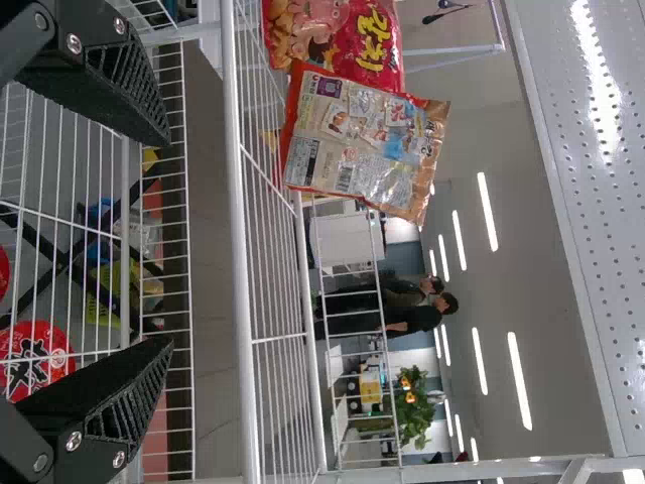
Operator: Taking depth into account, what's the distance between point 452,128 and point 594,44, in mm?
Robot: Just about 1206 mm.
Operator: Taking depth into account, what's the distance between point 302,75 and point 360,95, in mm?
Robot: Just about 78 mm.
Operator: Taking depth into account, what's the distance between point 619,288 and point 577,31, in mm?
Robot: Just about 370 mm.
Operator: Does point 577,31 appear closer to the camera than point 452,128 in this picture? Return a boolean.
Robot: true
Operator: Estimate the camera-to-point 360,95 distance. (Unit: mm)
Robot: Its depth is about 517 mm.
